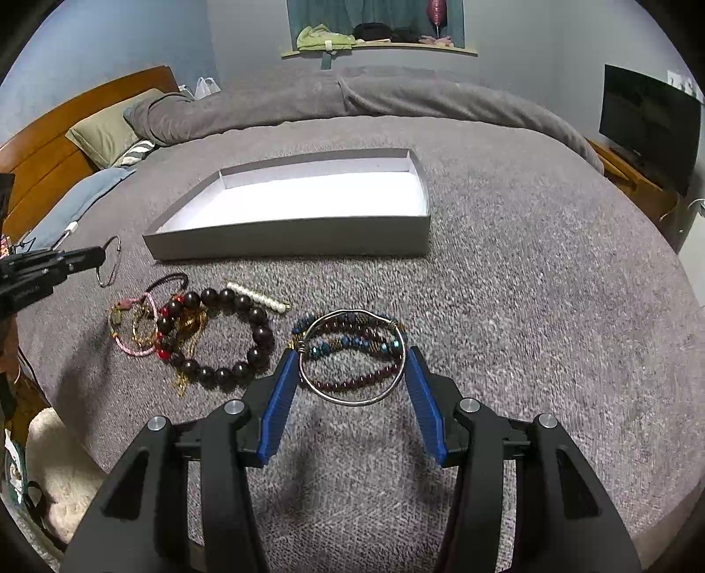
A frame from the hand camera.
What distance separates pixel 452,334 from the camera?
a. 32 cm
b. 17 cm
b
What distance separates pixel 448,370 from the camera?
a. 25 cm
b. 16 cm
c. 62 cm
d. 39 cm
b
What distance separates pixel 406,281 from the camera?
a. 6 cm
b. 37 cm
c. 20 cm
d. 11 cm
c
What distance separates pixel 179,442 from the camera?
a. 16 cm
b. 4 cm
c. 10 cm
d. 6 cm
d
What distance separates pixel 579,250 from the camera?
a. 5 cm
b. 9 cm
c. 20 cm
c
